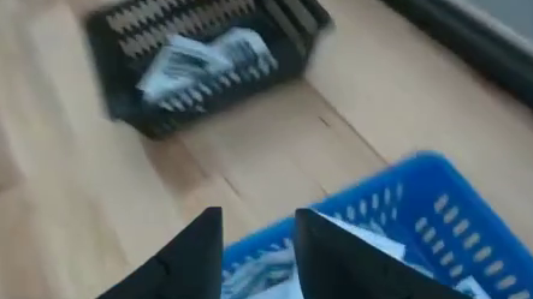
Hey, is the hand aimed at the black tray @ (211, 48) to within about 0.02 meters? -> no
Hey, is the hand aimed at the blue tray @ (438, 227) to within about 0.046 meters? -> no
How far is the blue tray @ (438, 227) from me, looking through this camera in m? -> approximately 0.199 meters
How far forward along the approach axis does the black tray @ (211, 48) sit relative to the gripper's fingertips in m? -> approximately 0.234 meters
